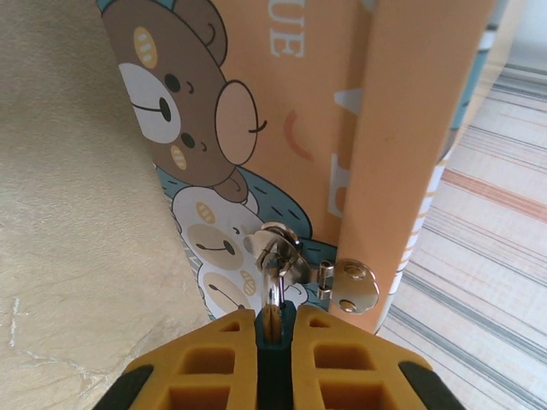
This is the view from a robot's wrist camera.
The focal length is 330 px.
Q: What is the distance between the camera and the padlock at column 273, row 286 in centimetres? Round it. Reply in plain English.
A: From the lens, the padlock at column 273, row 286 is about 8 cm away.
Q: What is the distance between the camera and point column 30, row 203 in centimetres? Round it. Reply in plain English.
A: From the lens, point column 30, row 203 is about 11 cm away.
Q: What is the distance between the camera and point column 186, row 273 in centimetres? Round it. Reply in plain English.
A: From the lens, point column 186, row 273 is about 18 cm away.
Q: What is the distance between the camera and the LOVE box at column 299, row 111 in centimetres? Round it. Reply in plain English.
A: From the lens, the LOVE box at column 299, row 111 is about 6 cm away.
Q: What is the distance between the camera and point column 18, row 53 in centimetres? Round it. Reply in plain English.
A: From the lens, point column 18, row 53 is about 9 cm away.
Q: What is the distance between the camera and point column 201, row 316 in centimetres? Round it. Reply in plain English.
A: From the lens, point column 201, row 316 is about 21 cm away.
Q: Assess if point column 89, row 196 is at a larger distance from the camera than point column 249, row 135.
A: Yes.
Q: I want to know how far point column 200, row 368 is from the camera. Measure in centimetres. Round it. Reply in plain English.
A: Point column 200, row 368 sits 7 cm from the camera.
